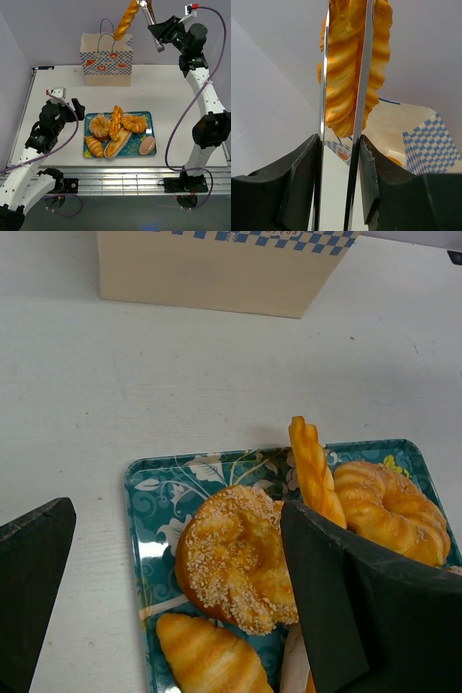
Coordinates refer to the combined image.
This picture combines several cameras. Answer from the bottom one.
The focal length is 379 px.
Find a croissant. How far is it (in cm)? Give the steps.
Pixel: (210, 659)
Edge pixels: (163, 652), (256, 652)
Size in the image = 256 - 163 = 93 px
True size ~ 7.9 cm
Depth = focal length * true size / size in the image = 379 * 7.9 / 93 = 32.2 cm
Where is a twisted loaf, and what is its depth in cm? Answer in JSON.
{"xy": [311, 473], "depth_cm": 35.2}
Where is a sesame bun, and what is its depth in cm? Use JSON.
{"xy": [245, 559], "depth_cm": 31.8}
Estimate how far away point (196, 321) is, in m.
0.482
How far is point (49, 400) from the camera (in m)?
0.398
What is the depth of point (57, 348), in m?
0.422
